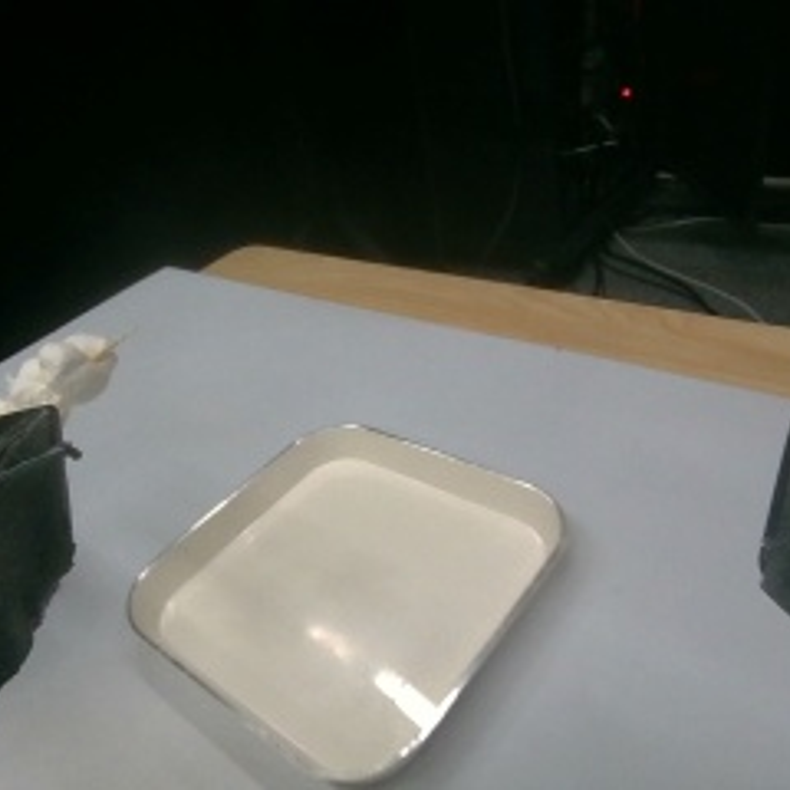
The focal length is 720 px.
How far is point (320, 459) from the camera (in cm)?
37.9
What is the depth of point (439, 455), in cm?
34.2
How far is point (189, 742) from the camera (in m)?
0.267
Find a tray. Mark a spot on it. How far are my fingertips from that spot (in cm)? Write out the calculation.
Where the fingertips would meet: at (397, 436), depth ≈ 11.2 cm
Tray: at (330, 600), depth ≈ 30.6 cm
Ahead = object depth − fingertip depth = 30.6 − 11.2 = 19.4 cm
Right of the fingertips ≈ -1.3 cm
Down from the fingertips ≈ 8.2 cm
Total distance = √(ahead² + right² + down²) = √(19.4² + (-1.3)² + 8.2²) = 21.1 cm
